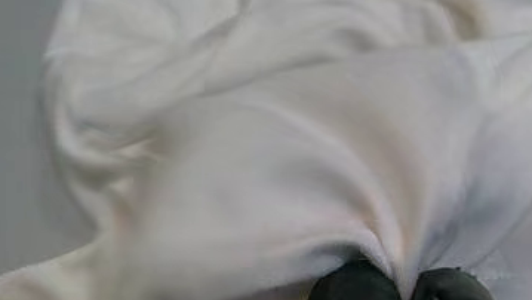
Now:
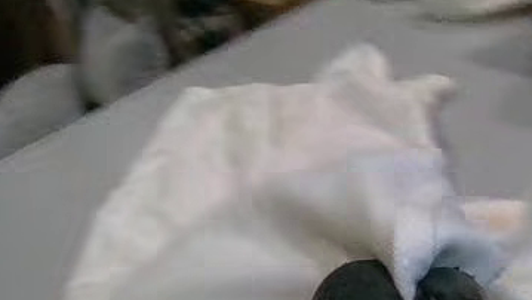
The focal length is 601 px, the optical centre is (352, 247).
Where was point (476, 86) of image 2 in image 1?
out of view
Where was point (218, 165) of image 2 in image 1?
out of view
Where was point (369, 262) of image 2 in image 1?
on the gripper
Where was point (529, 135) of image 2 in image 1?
out of view
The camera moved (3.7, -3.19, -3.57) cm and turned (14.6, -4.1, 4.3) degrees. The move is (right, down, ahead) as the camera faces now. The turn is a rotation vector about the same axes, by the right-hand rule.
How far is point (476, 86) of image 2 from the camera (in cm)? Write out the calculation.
Match in image 1: out of view, so can't triangulate
Depth ≈ 45.7 cm
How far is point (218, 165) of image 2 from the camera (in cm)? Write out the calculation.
Match in image 1: out of view, so can't triangulate
Depth ≈ 45.1 cm
